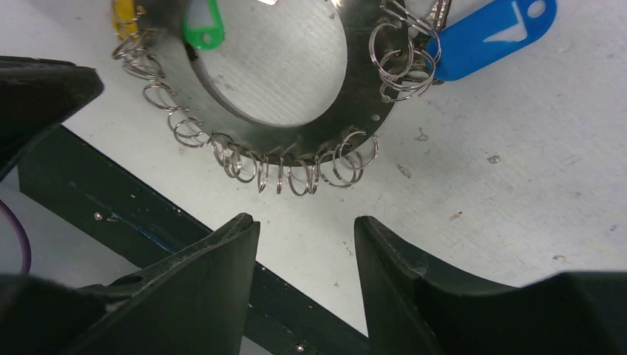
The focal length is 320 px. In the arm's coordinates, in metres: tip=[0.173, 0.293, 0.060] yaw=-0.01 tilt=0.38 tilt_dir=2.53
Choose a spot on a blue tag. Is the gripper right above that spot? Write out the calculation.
Blue tag: at (510, 22)
Where the gripper would land: (332, 157)
Offset right in the picture: about 0.068 m
Offset up in the picture: about 0.078 m
Picture right, in the arm's axes = (cos(yaw), sin(yaw)) = (cos(-0.01), sin(-0.01)) = (1.000, -0.010)
Picture up, in the arm's axes = (-sin(yaw), cos(yaw)) = (0.010, 1.000)
Move = offset right * picture right + offset up * picture up = 0.068 * (1.000, -0.010) + 0.078 * (0.010, 1.000) = (0.069, 0.077) m
Target = tip + move = (0.173, 0.293) + (0.069, 0.077) = (0.242, 0.370) m
Distance to move = sqrt(0.069^2 + 0.077^2) = 0.103 m
Lined up (within 0.02 m)? 0.103 >= 0.02, so no
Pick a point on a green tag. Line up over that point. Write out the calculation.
Green tag: at (203, 27)
Where the gripper would land: (332, 157)
Offset right in the picture: about -0.072 m
Offset up in the picture: about 0.065 m
Picture right, in the arm's axes = (cos(yaw), sin(yaw)) = (cos(-0.01), sin(-0.01)) = (1.000, -0.010)
Picture up, in the arm's axes = (-sin(yaw), cos(yaw)) = (0.010, 1.000)
Move = offset right * picture right + offset up * picture up = -0.072 * (1.000, -0.010) + 0.065 * (0.010, 1.000) = (-0.071, 0.066) m
Target = tip + move = (0.173, 0.293) + (-0.071, 0.066) = (0.102, 0.359) m
Distance to move = sqrt((-0.071)^2 + 0.066^2) = 0.097 m
Lined up before the move (within 0.02 m)? 0.097 >= 0.02, so no
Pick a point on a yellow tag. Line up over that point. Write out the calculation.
Yellow tag: at (129, 29)
Where the gripper would land: (332, 157)
Offset right in the picture: about -0.117 m
Offset up in the picture: about 0.063 m
Picture right, in the arm's axes = (cos(yaw), sin(yaw)) = (cos(-0.01), sin(-0.01)) = (1.000, -0.010)
Picture up, in the arm's axes = (-sin(yaw), cos(yaw)) = (0.010, 1.000)
Move = offset right * picture right + offset up * picture up = -0.117 * (1.000, -0.010) + 0.063 * (0.010, 1.000) = (-0.116, 0.064) m
Target = tip + move = (0.173, 0.293) + (-0.116, 0.064) = (0.057, 0.357) m
Distance to move = sqrt((-0.116)^2 + 0.064^2) = 0.132 m
Lined up before the move (within 0.02 m)? 0.132 >= 0.02, so no
